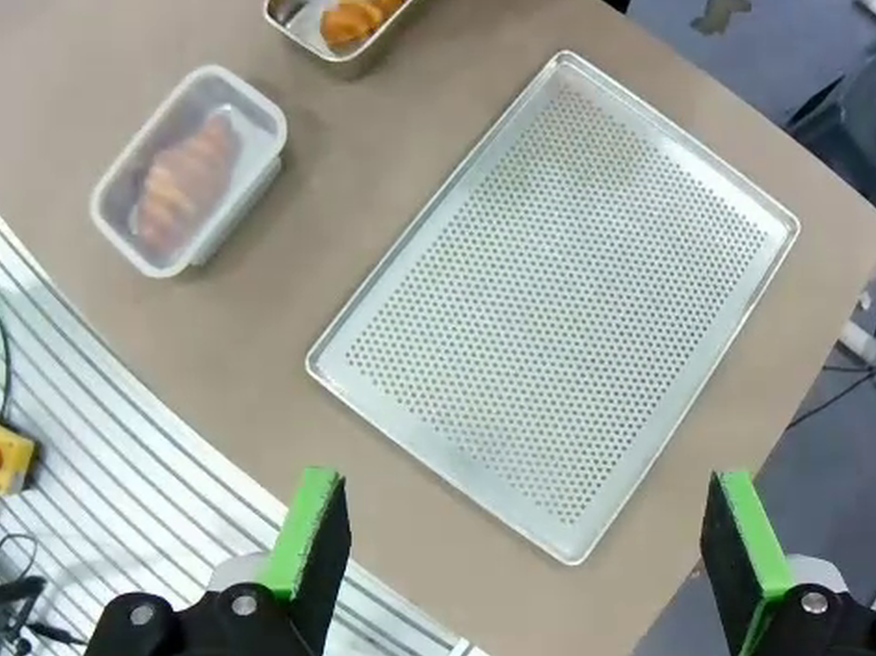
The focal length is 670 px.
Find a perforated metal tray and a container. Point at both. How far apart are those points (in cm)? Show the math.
Perforated metal tray: at (534, 339), depth ≈ 61.0 cm
Container: at (199, 162), depth ≈ 57.9 cm
Offset in the image plane ≈ 35.8 cm
Depth offset = 61.0 - 57.9 = 3.1 cm
Straight-line distance = sqrt(offset in the image plane^2 + depth offset^2) = sqrt(35.8^2 + 3.1^2) = 35.9 cm
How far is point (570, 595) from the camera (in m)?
0.571
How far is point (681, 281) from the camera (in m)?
0.633
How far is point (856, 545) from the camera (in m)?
1.469
